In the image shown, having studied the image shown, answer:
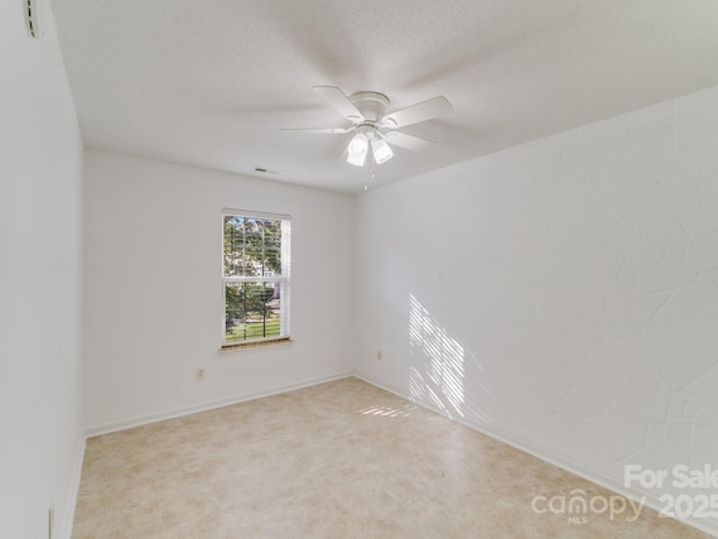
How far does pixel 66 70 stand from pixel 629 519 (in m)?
3.99

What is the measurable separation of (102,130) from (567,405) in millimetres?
3971

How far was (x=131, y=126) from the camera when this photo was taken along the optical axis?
8.07ft

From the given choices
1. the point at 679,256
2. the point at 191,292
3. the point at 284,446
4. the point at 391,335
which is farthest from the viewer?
the point at 391,335

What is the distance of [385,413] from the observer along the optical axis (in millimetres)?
3458

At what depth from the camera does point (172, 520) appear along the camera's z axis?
1965mm

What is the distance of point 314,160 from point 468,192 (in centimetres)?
147

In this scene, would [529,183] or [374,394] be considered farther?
[374,394]

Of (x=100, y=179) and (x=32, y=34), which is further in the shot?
(x=100, y=179)

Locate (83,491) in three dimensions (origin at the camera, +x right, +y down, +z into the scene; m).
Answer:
(-1.76, 1.42, 2.18)

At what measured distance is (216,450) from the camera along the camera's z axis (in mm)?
2720

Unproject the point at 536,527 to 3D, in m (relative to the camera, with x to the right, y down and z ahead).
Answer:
(1.00, 1.46, 1.99)

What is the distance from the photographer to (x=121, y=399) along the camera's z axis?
3.06m

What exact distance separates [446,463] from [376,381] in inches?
69.8

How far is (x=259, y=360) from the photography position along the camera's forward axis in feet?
12.8

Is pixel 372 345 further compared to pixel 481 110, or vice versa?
pixel 372 345

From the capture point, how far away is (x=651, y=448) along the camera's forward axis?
2.20 m

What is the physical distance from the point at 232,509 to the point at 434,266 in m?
2.63

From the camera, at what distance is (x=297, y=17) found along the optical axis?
4.59 ft

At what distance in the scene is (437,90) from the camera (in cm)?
198

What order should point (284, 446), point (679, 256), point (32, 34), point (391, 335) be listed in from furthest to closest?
1. point (391, 335)
2. point (284, 446)
3. point (679, 256)
4. point (32, 34)

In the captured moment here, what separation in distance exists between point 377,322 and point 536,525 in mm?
2571

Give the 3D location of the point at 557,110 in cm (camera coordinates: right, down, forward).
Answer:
(126, -102, 225)
